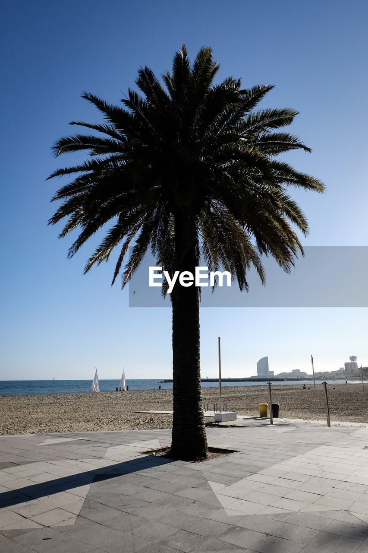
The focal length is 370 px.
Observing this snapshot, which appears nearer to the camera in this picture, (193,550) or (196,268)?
(193,550)

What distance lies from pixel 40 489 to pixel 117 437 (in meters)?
5.73

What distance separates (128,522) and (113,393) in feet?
201

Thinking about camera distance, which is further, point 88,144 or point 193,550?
point 88,144

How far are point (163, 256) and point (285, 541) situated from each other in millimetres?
6272

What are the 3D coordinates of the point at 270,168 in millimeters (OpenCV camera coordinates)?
(1919, -2392, 8227)

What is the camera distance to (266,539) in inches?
163

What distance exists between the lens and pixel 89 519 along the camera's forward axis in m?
4.84

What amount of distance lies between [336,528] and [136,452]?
5.69 meters

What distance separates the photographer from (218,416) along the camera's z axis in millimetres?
15812

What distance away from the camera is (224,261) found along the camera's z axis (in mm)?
10930

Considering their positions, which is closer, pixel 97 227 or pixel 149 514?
pixel 149 514

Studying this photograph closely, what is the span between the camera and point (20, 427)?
16.8 meters

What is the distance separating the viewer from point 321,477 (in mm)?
6684

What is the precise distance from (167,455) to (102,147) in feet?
24.4

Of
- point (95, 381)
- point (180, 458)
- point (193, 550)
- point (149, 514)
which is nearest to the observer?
point (193, 550)

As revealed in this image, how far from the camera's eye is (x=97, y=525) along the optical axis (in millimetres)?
4641

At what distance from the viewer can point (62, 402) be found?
41.4m

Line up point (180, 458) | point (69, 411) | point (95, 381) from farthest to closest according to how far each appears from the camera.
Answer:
1. point (95, 381)
2. point (69, 411)
3. point (180, 458)

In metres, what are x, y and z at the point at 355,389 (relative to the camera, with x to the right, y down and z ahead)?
(24.36, 15.99, 52.88)

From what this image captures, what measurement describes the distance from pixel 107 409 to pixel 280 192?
77.9 ft

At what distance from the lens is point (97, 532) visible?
4.44 metres

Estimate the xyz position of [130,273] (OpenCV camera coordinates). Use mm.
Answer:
(-1612, -97, 11109)
